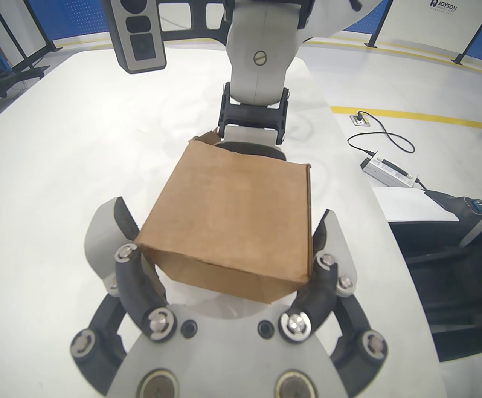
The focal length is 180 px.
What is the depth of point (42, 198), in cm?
18.8
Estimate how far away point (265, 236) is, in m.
0.088
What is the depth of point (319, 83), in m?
1.594
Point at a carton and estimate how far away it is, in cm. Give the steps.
Position in the image: (232, 211)
Edge pixels: (155, 203), (311, 239)
Span in pixels = sqrt((311 - 155)^2 + (239 - 203)^2) = 160 px
Actual span: about 8.3 cm
Distance from the camera = focal length * actual span / span in pixels = 180 * 8.3 / 160 = 9.3 cm
